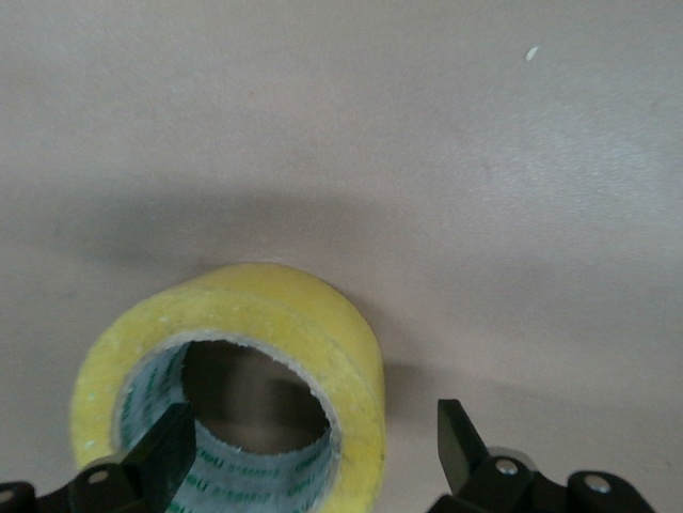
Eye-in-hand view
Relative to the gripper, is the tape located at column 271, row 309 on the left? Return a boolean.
true

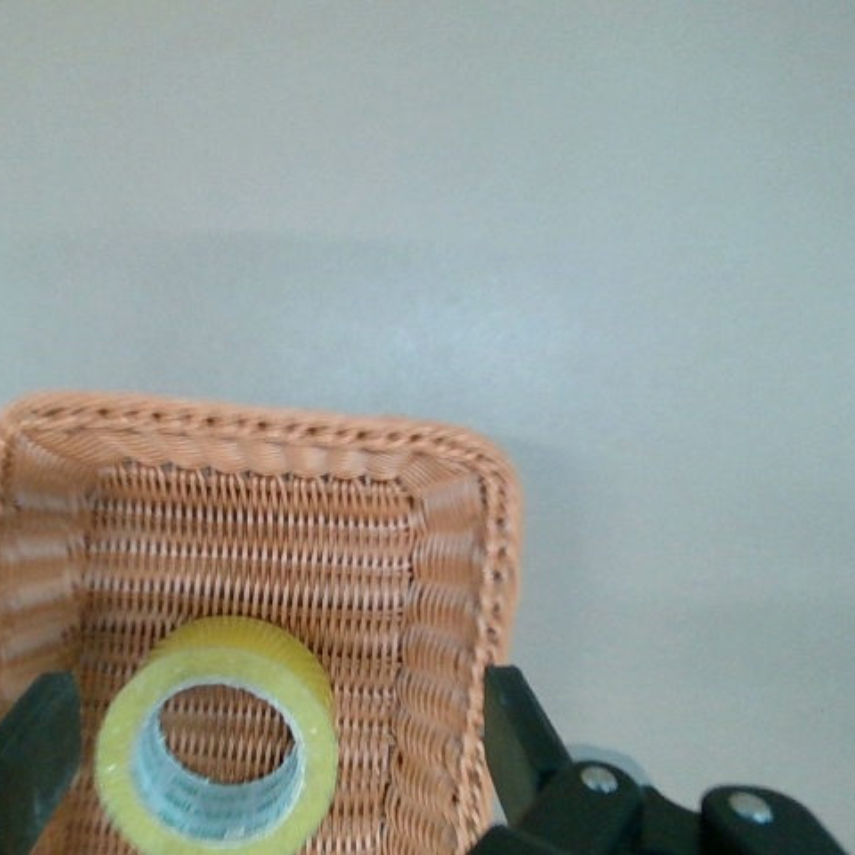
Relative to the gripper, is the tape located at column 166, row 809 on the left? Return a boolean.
true

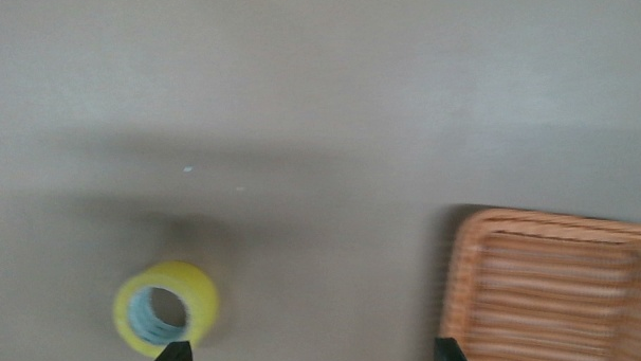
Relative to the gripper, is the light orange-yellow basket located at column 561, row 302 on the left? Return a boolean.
false

